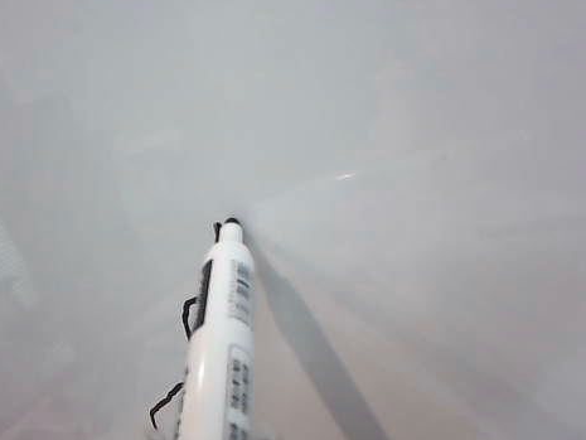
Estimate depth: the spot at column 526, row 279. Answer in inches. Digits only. 6
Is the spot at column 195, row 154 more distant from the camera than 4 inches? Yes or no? yes
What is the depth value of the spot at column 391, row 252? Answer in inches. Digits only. 6
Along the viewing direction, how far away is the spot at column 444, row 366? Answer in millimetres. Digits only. 165
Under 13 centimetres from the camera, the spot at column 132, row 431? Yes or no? no
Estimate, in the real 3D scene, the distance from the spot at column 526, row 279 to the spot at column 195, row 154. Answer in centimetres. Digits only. 10
